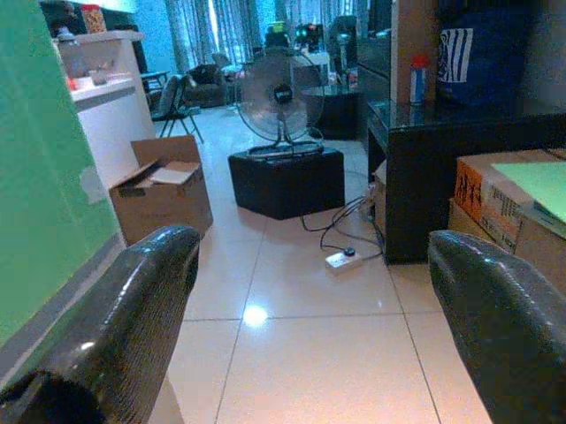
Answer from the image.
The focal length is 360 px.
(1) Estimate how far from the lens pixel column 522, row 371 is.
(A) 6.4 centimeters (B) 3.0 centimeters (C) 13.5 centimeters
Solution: A
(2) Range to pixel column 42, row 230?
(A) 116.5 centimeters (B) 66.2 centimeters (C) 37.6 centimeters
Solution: C
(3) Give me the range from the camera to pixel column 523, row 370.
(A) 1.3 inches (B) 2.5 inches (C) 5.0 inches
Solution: B
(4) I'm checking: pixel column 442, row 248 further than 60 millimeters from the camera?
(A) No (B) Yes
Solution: B
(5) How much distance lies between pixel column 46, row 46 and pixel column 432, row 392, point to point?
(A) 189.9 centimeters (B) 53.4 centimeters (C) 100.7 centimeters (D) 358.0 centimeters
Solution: C
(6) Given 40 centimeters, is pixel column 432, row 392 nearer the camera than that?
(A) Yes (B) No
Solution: B
